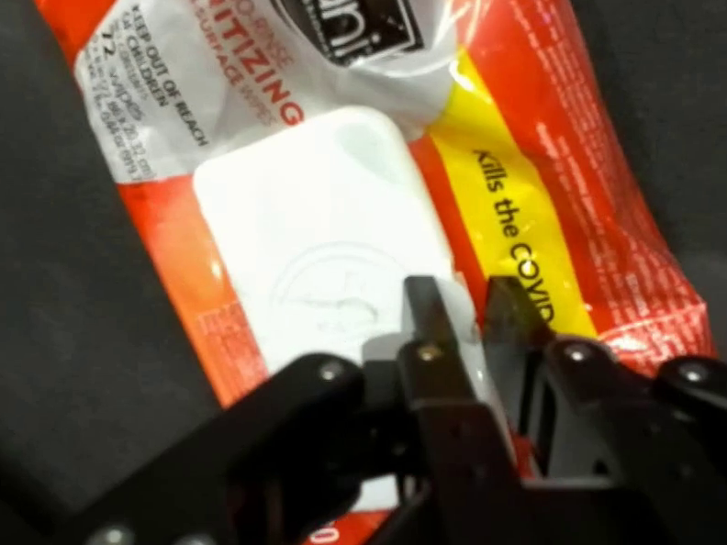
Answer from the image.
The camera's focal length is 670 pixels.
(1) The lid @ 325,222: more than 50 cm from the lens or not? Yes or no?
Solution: no
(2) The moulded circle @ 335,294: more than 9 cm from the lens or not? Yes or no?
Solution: yes
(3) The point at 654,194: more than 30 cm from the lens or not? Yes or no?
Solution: no
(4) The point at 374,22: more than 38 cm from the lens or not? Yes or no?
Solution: no
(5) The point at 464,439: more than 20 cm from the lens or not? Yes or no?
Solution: no
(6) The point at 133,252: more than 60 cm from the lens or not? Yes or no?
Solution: no
